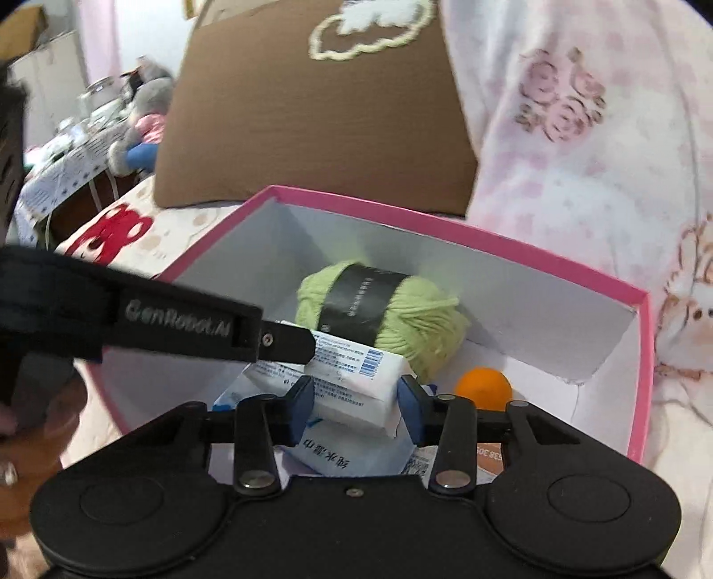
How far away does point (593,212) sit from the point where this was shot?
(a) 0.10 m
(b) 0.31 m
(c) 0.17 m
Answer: (c) 0.17 m
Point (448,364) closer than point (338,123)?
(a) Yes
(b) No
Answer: (a) Yes
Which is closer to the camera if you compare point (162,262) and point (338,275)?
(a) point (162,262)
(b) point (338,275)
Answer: (b) point (338,275)
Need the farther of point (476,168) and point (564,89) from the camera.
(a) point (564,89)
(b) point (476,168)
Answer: (b) point (476,168)
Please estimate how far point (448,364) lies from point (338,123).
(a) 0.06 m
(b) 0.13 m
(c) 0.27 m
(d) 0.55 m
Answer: (c) 0.27 m
